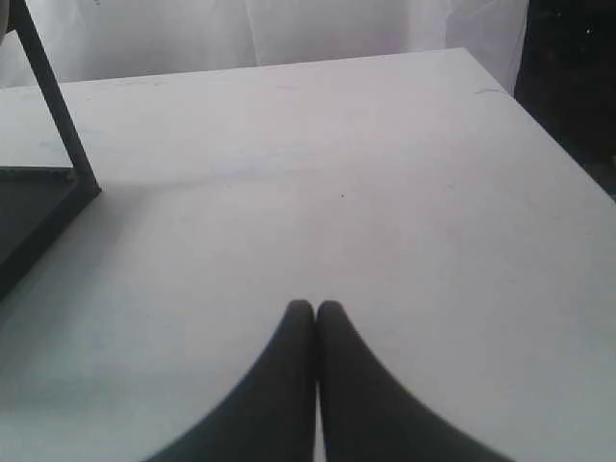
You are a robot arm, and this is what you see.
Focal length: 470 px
Input: So how far away from us is the spot at [302, 25] in this picture? Tell me briefly.
Output: Estimated at 71.2 cm.
Input: So how far away from us is the spot at [265, 191] in this picture? Tell me briefly.
Output: Estimated at 42.1 cm.
Input: So how far away from us is the spot at [603, 314] in this picture? Tell me briefly.
Output: Estimated at 29.6 cm.
Input: So how far away from us is the spot at [110, 101] in this picture? Tell me briefly.
Output: Estimated at 58.7 cm.
Input: So how far away from us is the spot at [86, 63] in this picture? Tell me briefly.
Output: Estimated at 72.8 cm.
Input: So how far away from us is the spot at [43, 154] in this picture? Tell me briefly.
Output: Estimated at 49.4 cm.
Input: Please determine how far apart the spot at [43, 154] and the spot at [86, 63] are. Tell me briefly.
Output: About 29.4 cm, straight-line.
Input: How far back from the lens is the spot at [131, 292]? Tell me briefly.
Output: Estimated at 33.2 cm.
